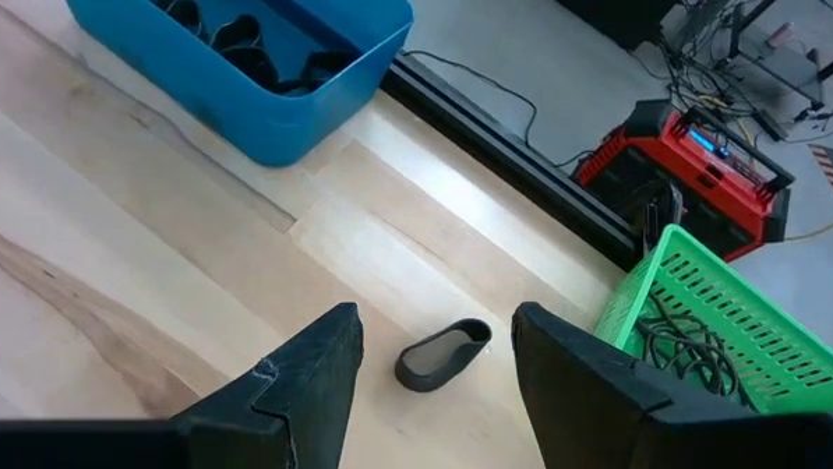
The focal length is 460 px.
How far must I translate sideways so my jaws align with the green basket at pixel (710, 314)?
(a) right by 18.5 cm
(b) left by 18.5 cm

a

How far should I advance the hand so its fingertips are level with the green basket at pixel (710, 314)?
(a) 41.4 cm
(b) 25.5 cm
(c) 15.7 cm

c

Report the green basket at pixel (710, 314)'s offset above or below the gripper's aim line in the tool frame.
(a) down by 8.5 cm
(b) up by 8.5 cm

a

